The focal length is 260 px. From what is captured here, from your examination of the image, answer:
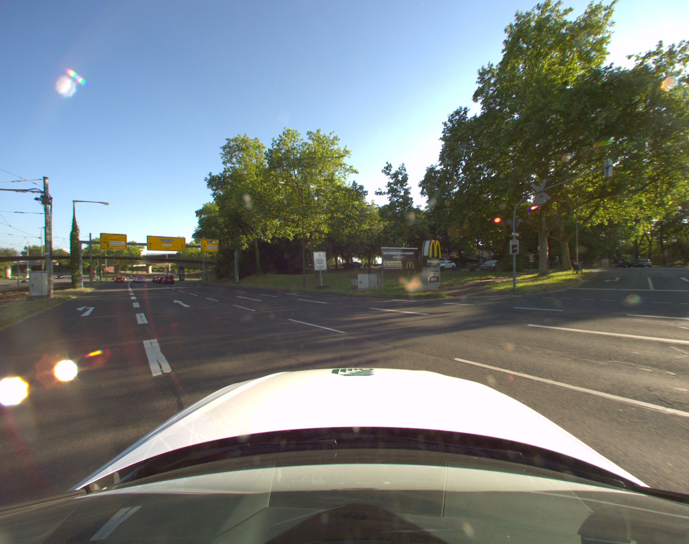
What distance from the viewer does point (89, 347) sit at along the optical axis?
19.1ft

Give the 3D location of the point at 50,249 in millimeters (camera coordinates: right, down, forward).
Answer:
(-20448, -1450, 17654)

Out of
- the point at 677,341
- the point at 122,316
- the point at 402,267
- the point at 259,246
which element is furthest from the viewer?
the point at 259,246

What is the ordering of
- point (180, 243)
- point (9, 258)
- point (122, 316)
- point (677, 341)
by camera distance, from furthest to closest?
point (9, 258) > point (180, 243) > point (122, 316) > point (677, 341)

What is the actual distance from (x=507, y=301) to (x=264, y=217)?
2350cm

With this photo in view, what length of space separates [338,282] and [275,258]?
2285 centimetres

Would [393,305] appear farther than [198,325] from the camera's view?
Yes

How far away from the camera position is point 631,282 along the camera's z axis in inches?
680

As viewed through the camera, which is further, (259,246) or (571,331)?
(259,246)

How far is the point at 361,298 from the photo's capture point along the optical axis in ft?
52.9

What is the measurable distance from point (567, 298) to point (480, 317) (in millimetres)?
7043

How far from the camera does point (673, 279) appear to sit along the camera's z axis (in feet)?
58.5

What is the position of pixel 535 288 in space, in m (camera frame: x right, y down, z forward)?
(11.08, 1.04, 15.34)

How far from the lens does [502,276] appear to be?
84.0 feet

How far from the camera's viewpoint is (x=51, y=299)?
641 inches

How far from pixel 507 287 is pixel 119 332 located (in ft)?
61.2

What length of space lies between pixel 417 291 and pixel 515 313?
771cm

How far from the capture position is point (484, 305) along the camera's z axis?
1106cm

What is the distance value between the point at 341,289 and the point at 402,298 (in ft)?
20.2

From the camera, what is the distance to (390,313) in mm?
9462

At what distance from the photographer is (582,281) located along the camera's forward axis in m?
19.7

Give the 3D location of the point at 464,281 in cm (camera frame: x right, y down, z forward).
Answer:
(948, 91, 2126)

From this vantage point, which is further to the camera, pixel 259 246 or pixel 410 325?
pixel 259 246
